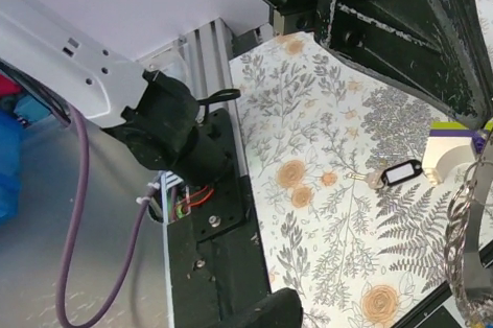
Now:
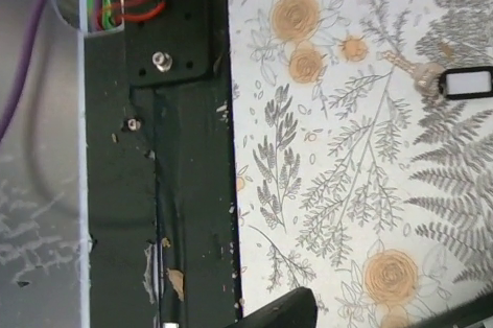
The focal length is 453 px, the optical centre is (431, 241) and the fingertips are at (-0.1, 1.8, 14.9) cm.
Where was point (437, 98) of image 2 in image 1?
[384, 188]
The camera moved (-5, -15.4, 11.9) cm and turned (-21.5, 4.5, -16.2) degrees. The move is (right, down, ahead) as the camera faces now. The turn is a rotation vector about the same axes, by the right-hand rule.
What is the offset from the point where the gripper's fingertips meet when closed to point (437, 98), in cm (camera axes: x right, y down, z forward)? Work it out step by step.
In image 1: (384, 188)
Lens distortion: small
Without the rotation = (384, 188) rotated by (21.5, -4.5, 16.2) degrees = (385, -20)
Disparity in y = -20 - 98 = -118 px
Pixels from centre = -20 - 241 = -261 px
Depth = (focal length * move down - pixels from centre * move ahead) / disparity = (453 * (-15.4) - (-261) * 11.9) / (-118) = (-6976.2 - (-3105.9)) / (-118) = -3870.3 / (-118) = 32.8 cm
Right of the camera = (x - centre x) * depth / focal length = (437 - 431) * 32.8 / 453 = 0.4 cm
Down from the camera = (y - centre y) * depth / focal length = (98 - 241) * 32.8 / 453 = -10.4 cm
Offset = (right, down, depth) - fingertips = (0.4, -10.4, 32.8) - (-0.1, 1.8, 14.9) = (0.5, -12.2, 17.9) cm
Between the fingers? no
